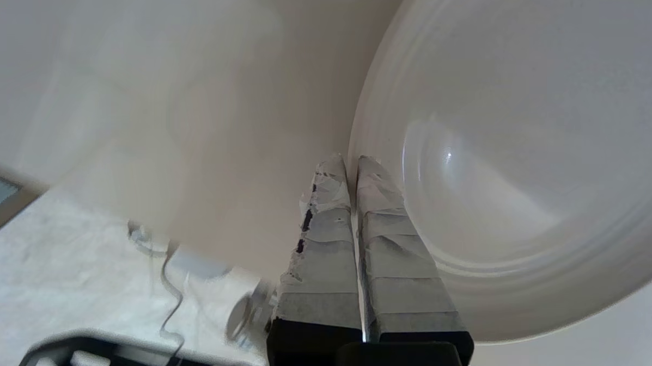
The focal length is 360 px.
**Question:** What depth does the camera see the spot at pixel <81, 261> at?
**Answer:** 1.25 meters.

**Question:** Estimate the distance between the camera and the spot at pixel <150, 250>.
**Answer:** I'd say 1.26 meters.

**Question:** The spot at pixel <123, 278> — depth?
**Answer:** Depth: 1.31 meters.

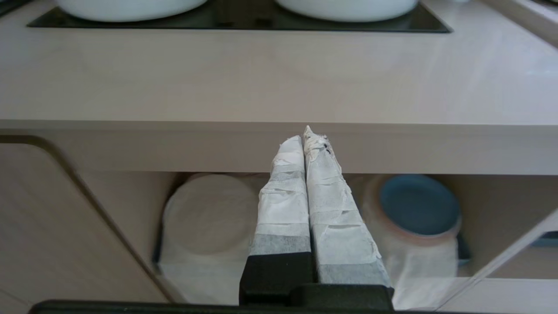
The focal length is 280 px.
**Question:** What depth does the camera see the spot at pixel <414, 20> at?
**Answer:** 0.55 meters.

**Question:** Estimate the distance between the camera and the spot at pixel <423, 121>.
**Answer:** I'd say 0.33 meters.

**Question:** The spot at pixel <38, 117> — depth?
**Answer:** Depth: 0.33 meters.

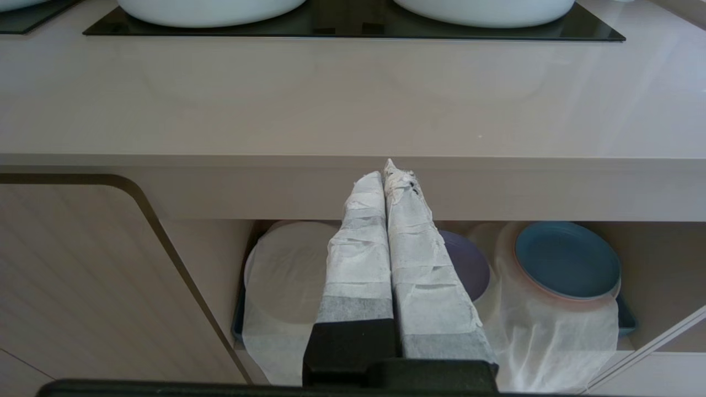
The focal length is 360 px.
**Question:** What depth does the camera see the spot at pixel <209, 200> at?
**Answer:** 0.37 meters.

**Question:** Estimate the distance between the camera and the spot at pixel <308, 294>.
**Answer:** I'd say 0.69 meters.

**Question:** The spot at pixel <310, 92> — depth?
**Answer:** Depth: 0.40 meters.

